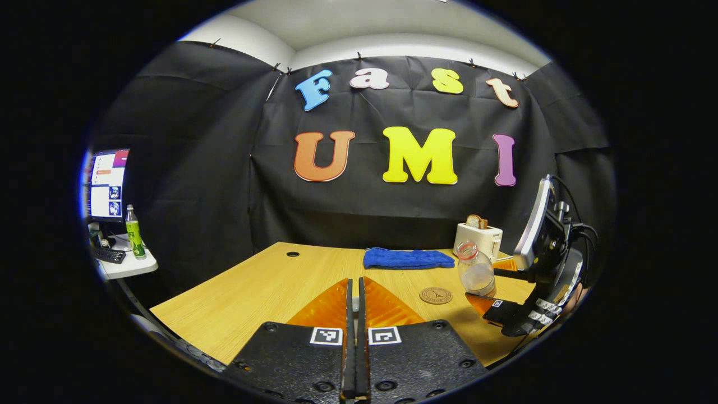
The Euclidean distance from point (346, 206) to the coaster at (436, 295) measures 22 inches.
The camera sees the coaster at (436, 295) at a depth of 15 inches.
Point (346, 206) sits 31 inches from the camera.
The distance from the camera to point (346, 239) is 31 inches.
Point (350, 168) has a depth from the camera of 32 inches.
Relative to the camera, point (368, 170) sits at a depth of 31 inches.
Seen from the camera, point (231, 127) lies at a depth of 28 inches.
